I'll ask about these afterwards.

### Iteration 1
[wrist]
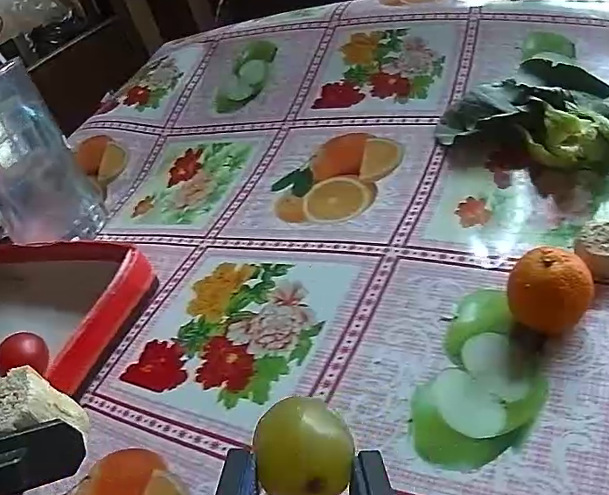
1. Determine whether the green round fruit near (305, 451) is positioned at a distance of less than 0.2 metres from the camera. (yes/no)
yes
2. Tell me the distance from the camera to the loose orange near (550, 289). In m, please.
0.186

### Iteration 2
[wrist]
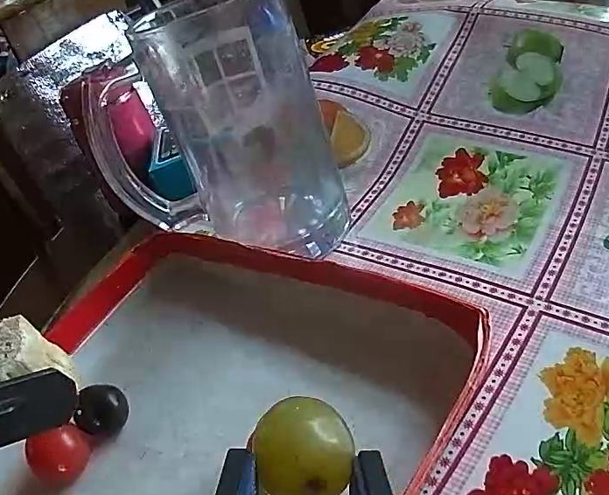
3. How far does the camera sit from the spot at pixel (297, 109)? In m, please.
0.261
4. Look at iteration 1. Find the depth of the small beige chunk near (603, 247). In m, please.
0.203
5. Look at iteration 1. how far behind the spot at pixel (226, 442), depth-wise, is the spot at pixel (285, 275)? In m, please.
0.073
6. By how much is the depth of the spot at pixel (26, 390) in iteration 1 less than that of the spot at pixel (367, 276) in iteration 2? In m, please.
0.081
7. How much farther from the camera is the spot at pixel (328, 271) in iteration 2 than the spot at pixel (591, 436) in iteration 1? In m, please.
0.087
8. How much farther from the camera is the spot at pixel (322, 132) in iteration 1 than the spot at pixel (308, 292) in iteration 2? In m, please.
0.119
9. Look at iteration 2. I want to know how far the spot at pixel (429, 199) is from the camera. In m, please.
0.314
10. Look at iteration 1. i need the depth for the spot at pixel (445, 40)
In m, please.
0.386
